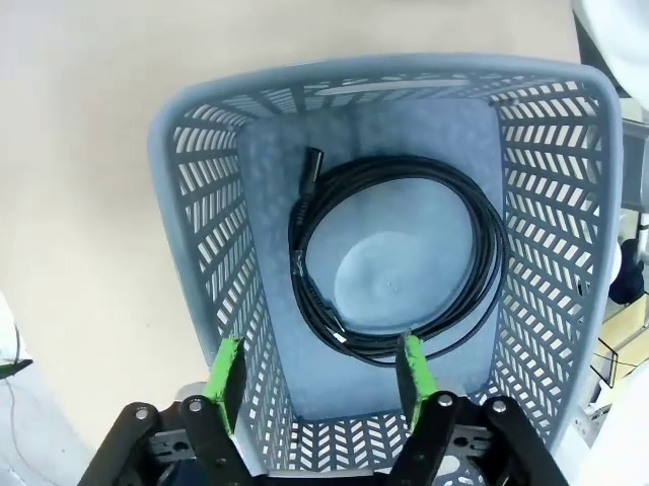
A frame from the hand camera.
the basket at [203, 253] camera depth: 17 centimeters.
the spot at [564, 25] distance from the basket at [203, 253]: 34 centimeters.
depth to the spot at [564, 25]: 22 centimeters.
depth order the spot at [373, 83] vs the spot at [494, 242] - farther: The spot at [494, 242].
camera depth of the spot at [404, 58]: 13 centimeters.
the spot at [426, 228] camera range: 28 centimeters.
